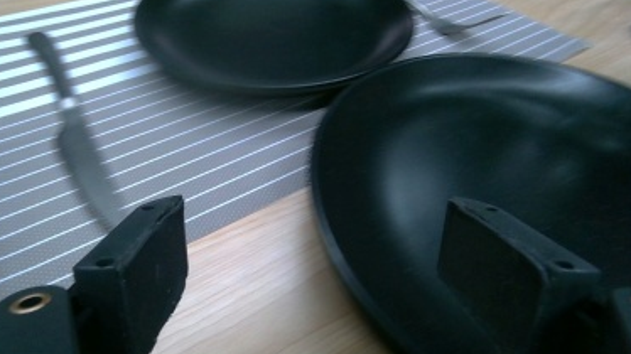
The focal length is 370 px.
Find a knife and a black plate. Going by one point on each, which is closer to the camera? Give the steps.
Knife: pixel (85, 167), depth ≈ 20.4 cm
Black plate: pixel (264, 44), depth ≈ 28.2 cm
Compare the depths: 20.4 < 28.2
Closer: knife
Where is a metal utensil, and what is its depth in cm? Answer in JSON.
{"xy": [446, 26], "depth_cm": 32.0}
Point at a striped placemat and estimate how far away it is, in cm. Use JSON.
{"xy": [210, 147], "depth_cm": 22.0}
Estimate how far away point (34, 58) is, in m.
0.28
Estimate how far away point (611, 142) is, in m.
0.20
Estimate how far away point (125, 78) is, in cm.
26.4
